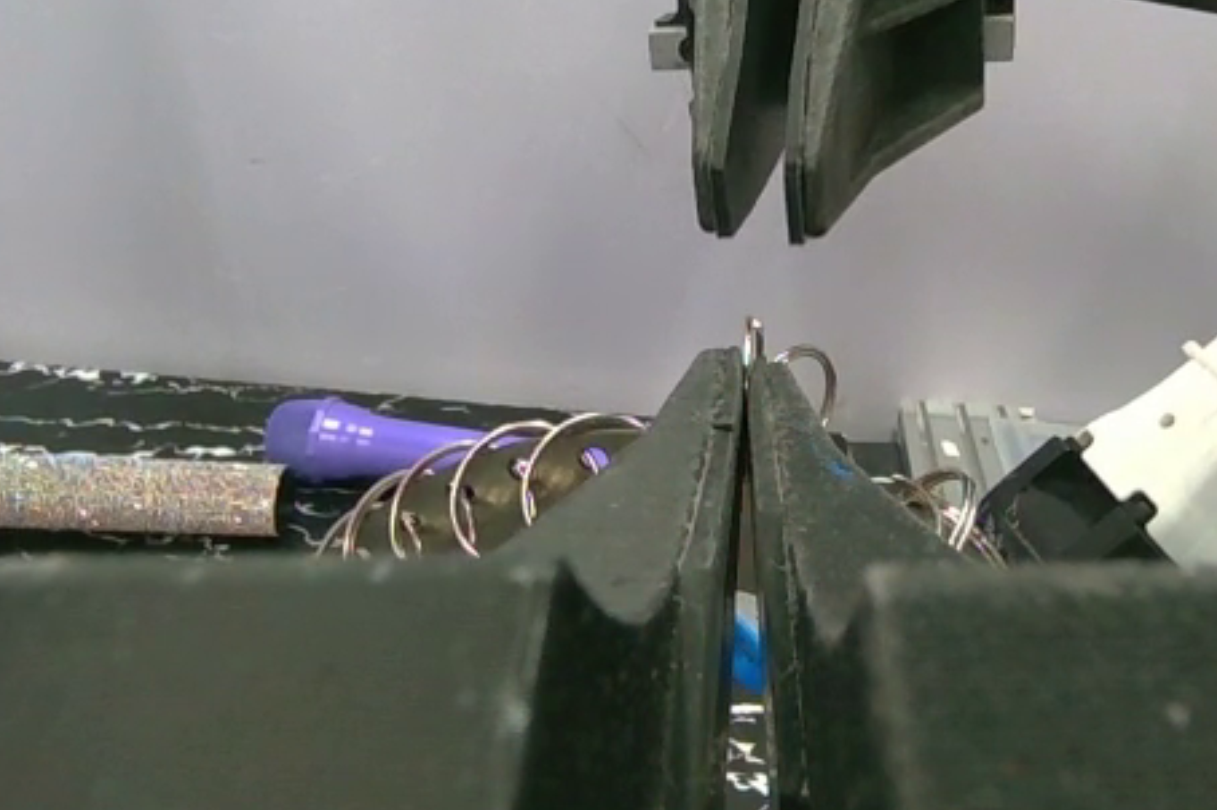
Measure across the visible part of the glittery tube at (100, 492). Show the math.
True span ≈ 3.8 cm
Endpoints: (99, 529), (101, 457)
Span in pixels = √((101 - 99)² + (529 - 457)²) = 72 px
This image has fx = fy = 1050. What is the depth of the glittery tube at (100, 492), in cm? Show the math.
Depth = focal length · true span / span in pixels = 1050 · 3.8 / 72 = 55.4 cm
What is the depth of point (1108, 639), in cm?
3.2
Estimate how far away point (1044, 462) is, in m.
0.46
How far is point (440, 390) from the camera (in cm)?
74.5
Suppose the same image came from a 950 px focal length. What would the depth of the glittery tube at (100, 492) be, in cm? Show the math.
Depth = focal length · true span / span in pixels = 950 · 3.8 / 72 = 50.1 cm
